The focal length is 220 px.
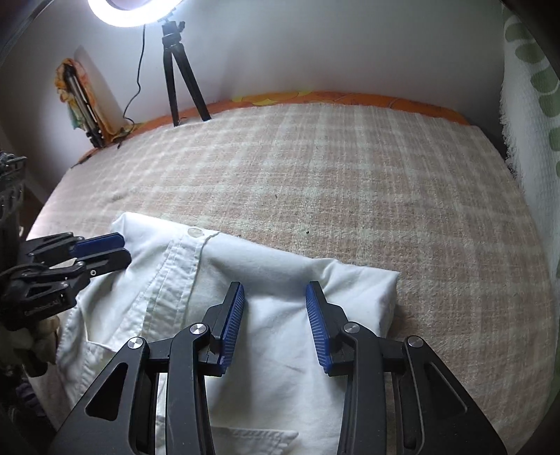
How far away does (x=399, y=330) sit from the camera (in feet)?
0.346

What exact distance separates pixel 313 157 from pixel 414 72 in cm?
28.5

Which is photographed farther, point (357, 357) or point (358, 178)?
point (358, 178)

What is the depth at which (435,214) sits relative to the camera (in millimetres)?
144

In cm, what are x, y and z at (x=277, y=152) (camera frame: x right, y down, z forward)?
(0.1, -8.2, 20.9)

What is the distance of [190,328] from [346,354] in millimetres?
60

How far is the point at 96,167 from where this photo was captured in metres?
0.360

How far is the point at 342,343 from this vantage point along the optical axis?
0.236ft

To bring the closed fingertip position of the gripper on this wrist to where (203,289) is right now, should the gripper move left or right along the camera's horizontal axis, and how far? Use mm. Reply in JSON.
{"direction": "left", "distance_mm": 43}

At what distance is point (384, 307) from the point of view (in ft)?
0.306

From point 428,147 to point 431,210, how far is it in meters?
0.105

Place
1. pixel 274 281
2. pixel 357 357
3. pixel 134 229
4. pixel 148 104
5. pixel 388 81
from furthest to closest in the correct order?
pixel 148 104, pixel 388 81, pixel 134 229, pixel 274 281, pixel 357 357

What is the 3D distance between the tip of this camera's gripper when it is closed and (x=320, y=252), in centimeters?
3.9

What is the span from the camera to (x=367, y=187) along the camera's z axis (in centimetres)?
16.8

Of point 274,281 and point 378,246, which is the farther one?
point 378,246

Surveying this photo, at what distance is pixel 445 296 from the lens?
109 millimetres

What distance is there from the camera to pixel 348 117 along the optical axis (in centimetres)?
23.7

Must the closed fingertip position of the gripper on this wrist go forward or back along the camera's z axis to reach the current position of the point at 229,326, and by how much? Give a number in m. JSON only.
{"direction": "back", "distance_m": 0.048}

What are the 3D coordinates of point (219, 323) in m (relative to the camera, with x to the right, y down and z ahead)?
(-0.023, 0.037, 0.080)

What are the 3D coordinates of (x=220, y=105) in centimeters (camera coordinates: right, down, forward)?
(-10.6, -24.3, 35.2)

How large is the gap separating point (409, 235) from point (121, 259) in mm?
228

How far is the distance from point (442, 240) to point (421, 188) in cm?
5.5

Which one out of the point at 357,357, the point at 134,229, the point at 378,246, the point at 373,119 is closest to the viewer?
the point at 357,357

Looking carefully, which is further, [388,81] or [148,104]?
[148,104]

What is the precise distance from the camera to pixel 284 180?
185mm

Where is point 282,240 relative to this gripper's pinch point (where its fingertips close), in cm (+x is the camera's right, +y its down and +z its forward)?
(0.3, -3.1, 2.4)

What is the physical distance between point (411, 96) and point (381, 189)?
0.279 meters
